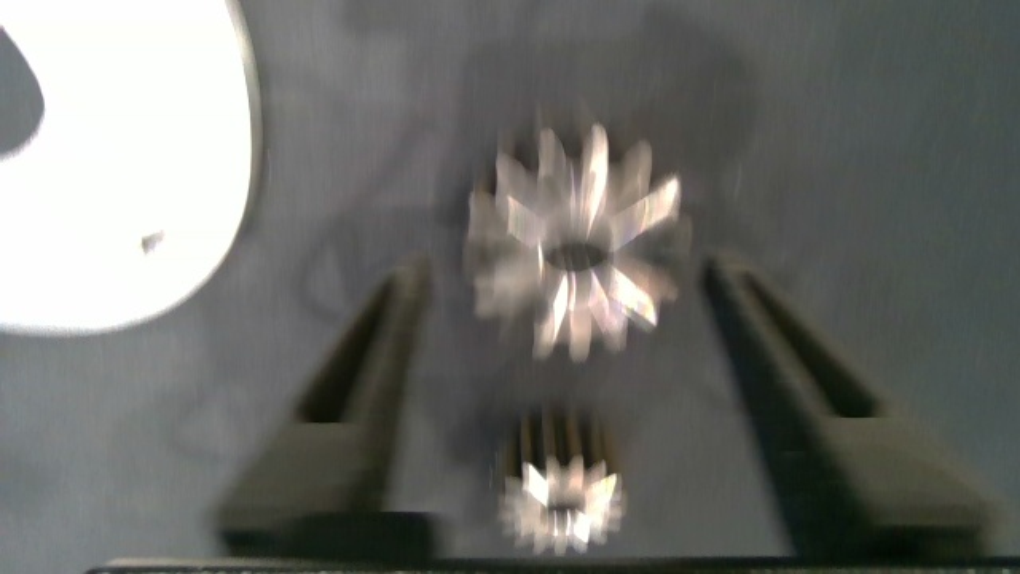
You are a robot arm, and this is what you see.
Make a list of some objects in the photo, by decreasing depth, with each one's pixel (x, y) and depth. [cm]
1. silver metal gear: [563, 483]; 16.5 cm
2. white plastic object: [133, 184]; 12.8 cm

